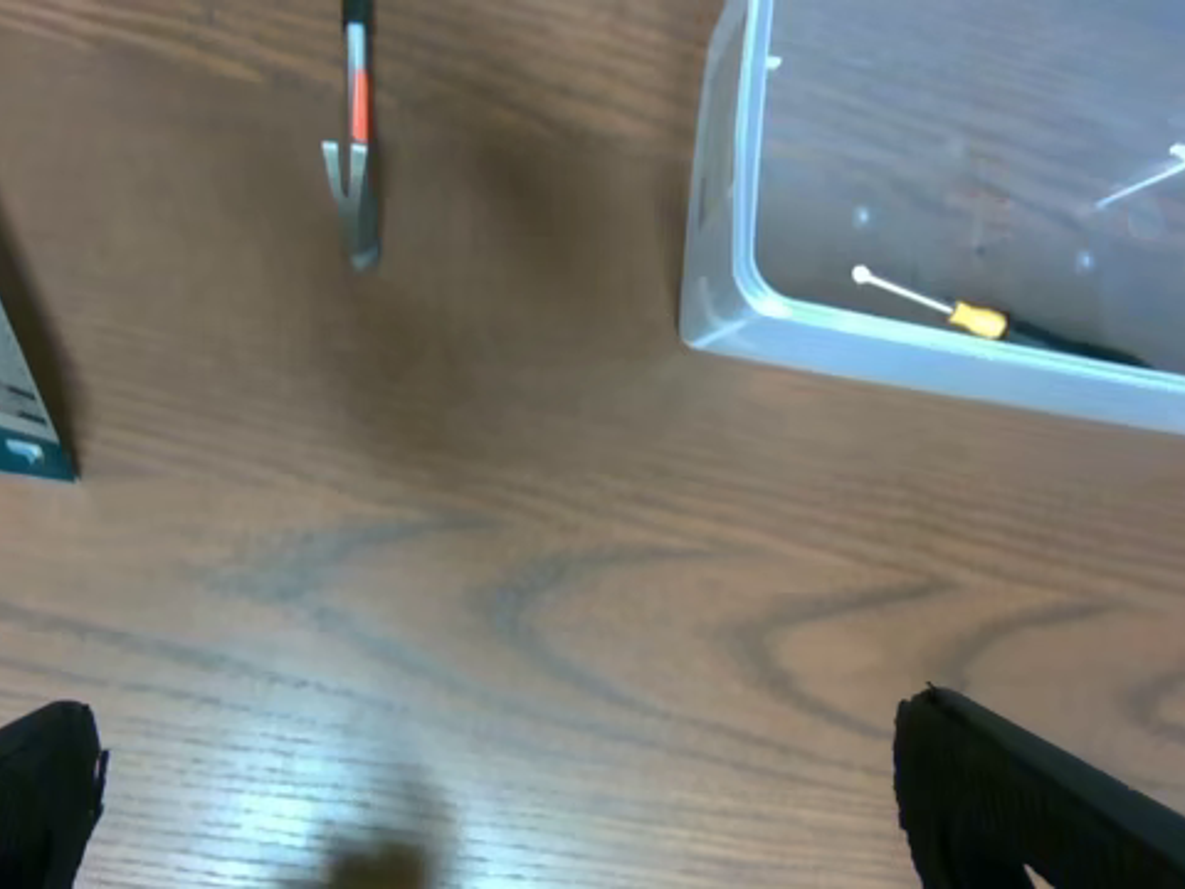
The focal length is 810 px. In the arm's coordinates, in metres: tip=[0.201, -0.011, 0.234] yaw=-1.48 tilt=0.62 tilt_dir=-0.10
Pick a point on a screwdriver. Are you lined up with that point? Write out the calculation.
Screwdriver: pixel (976, 317)
Going straight down, the gripper lands at: (420, 612)
Gap right in the picture ≈ 0.259 m
Gap up in the picture ≈ 0.138 m
Picture right, in the arm's axes = (cos(yaw), sin(yaw)) = (cos(-1.48), sin(-1.48)) = (0.091, -0.996)
Picture up, in the arm's axes = (-sin(yaw), cos(yaw)) = (0.996, 0.091)
Move = gap right × picture right + gap up × picture up = 0.259 × (0.091, -0.996) + 0.138 × (0.996, 0.091) = (0.161, -0.245) m
Goal = tip + move = (0.201, -0.011) + (0.161, -0.245) = (0.362, -0.256) m
Distance to move = √(0.161² + (-0.245)²) = 0.293 m
Lined up (within 0.02 m)? 0.293 ≥ 0.02, so no
